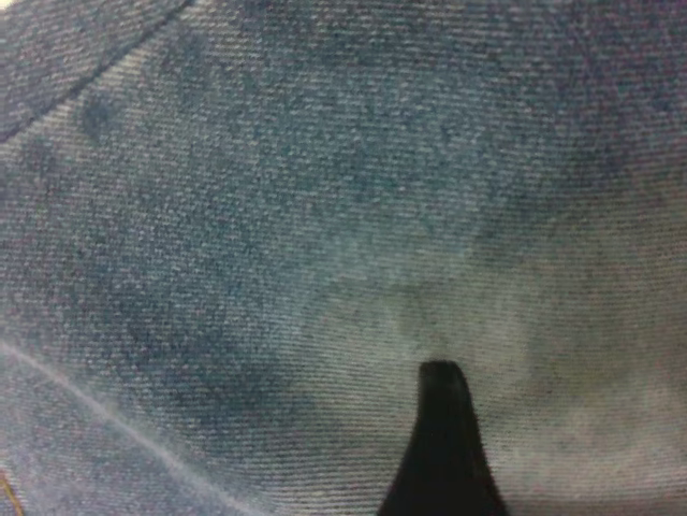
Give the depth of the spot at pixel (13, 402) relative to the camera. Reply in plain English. The spot at pixel (13, 402) sits 14.3 cm from the camera.
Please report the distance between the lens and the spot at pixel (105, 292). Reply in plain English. From the lens, the spot at pixel (105, 292) is about 13.2 cm away.
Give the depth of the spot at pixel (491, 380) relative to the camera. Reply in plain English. By my estimate, the spot at pixel (491, 380) is 13.1 cm from the camera.
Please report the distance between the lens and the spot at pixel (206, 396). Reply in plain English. The depth of the spot at pixel (206, 396) is 13.5 cm.
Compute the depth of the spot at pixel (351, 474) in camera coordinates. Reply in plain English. The spot at pixel (351, 474) sits 13.7 cm from the camera.
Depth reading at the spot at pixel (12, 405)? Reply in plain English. In this image, the depth of the spot at pixel (12, 405) is roughly 14.3 cm.
